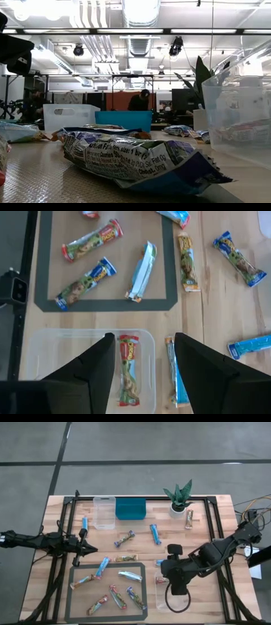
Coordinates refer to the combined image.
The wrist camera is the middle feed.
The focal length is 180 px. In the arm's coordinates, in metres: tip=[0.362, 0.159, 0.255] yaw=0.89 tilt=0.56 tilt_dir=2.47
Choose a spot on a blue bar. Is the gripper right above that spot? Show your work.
Blue bar: pixel (174, 374)
Where the gripper would land: (137, 346)
Gap right in the image ~ 0.070 m
Gap up in the image ~ -0.051 m
Image right, in the arm's axes = (cos(yaw), sin(yaw)) = (cos(0.89), sin(0.89)) = (0.629, 0.777)
Image up, in the arm's axes = (-sin(yaw), cos(yaw)) = (-0.777, 0.629)
Move = gap right * image right + gap up * image up = 0.070 * (0.629, 0.777) + (-0.051) * (-0.777, 0.629) = (0.084, 0.022) m
New position = tip + move = (0.362, 0.159) + (0.084, 0.022) = (0.446, 0.181) m
Distance to move = sqrt(0.084**2 + 0.022**2) = 0.087 m
Lined up (within 0.02 m)? 0.087 >= 0.02, so no
